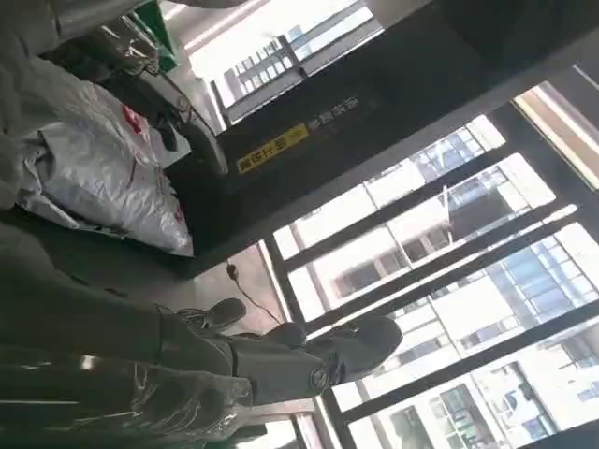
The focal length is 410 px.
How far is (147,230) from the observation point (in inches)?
14.51

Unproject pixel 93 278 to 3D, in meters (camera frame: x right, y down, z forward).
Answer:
(-0.171, 0.045, 0.331)

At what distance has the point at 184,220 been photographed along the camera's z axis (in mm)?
465

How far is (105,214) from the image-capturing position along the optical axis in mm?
324

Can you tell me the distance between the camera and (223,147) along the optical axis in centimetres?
47.9

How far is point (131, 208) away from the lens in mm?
340

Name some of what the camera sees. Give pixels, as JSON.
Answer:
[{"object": "parcel", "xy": [95, 172]}]

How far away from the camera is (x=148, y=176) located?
36.0 centimetres

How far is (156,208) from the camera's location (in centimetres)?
37.0

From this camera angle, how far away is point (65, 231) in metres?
0.324
